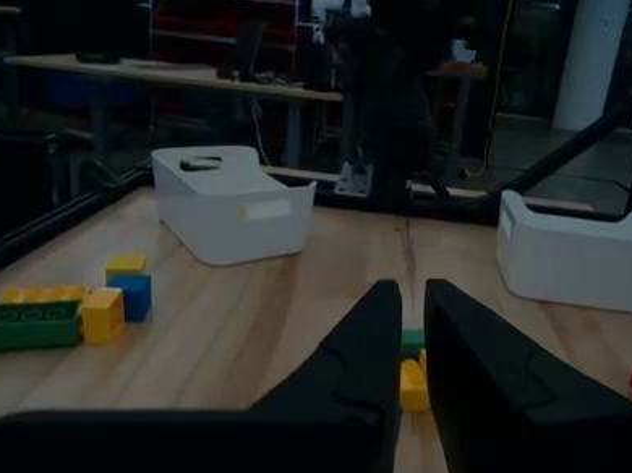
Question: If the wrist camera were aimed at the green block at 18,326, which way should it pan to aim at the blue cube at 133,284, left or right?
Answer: Right.

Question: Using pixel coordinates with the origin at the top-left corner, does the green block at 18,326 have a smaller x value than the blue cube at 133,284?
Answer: Yes.

